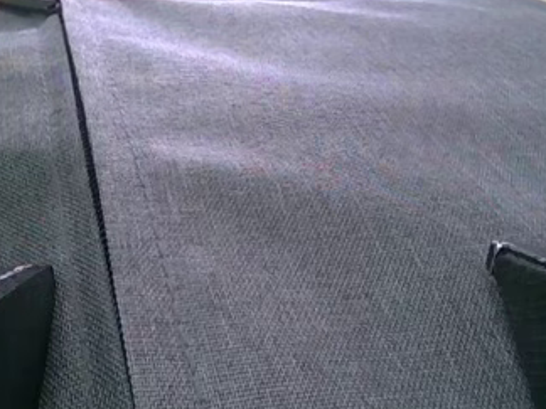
Query: How far back from the lens is the spot at (105, 320)? Tell me briefly.
Result: Estimated at 3.8 inches.
Query: Depth reading at the spot at (176, 226)? Tell me briefly.
Result: Close to 4.4 inches.
Query: the spot at (169, 399) or the spot at (437, 29) nearer to camera
Answer in a sentence.
Result: The closer one is the spot at (169, 399).
Query: depth of the spot at (452, 29)
Answer in a sentence.
Result: I'd estimate 8.4 inches.
Query: what depth is the spot at (256, 233) at
Tell me briefly.
Result: 4.5 inches from the camera.
Query: From the camera, how far is the spot at (201, 384)? Tell me briefly.
Result: About 3.4 inches from the camera.
